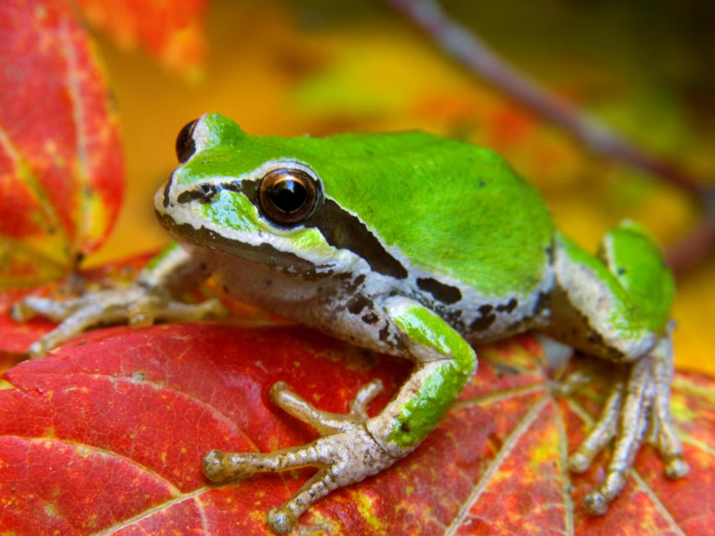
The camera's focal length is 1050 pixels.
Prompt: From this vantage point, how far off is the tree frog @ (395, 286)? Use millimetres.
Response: approx. 87 mm

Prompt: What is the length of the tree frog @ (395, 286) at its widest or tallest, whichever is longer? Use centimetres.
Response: approx. 5.3 cm

